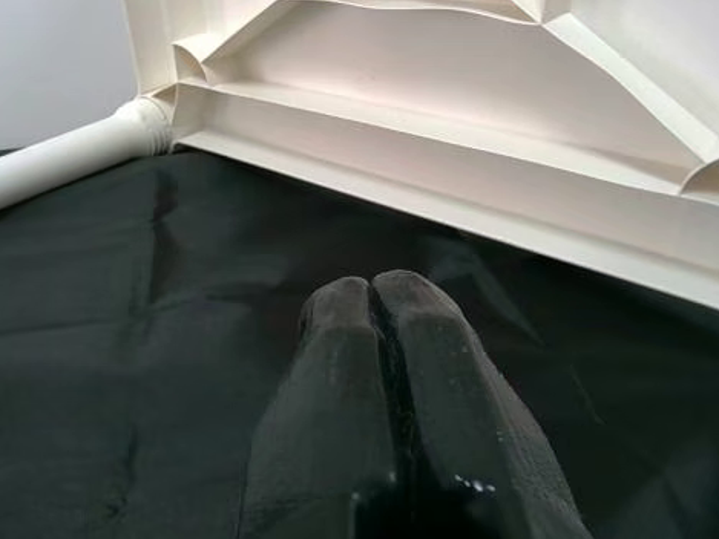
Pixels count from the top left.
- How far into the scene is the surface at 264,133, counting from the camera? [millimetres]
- 435 millimetres
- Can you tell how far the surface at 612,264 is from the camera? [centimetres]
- 32.3 centimetres
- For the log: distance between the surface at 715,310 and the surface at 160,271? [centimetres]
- 29.0 centimetres
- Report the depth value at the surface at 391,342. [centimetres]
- 7.6 centimetres
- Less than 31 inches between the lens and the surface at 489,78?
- yes
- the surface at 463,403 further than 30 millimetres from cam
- yes
